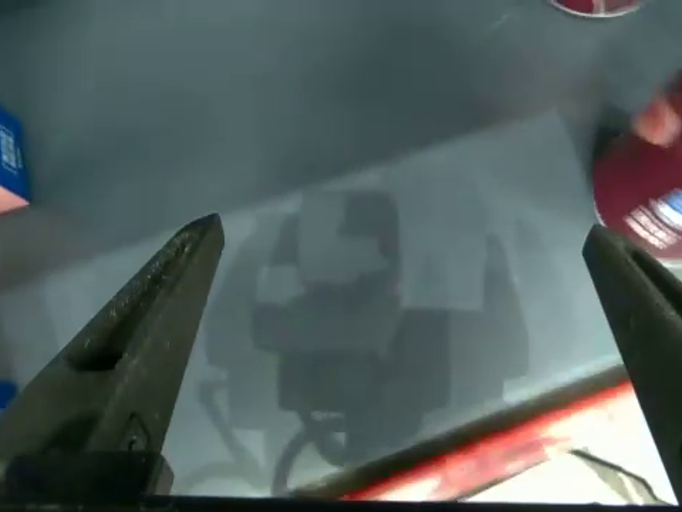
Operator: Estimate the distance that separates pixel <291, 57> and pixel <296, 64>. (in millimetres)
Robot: 6 mm
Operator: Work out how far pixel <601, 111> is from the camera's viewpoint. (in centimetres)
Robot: 22.4 cm
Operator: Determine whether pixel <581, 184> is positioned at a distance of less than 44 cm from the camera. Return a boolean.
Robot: true
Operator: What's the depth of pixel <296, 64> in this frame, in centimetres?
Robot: 24.6 cm
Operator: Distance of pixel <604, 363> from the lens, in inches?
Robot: 7.3 in
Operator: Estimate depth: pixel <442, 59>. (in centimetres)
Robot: 24.0 cm
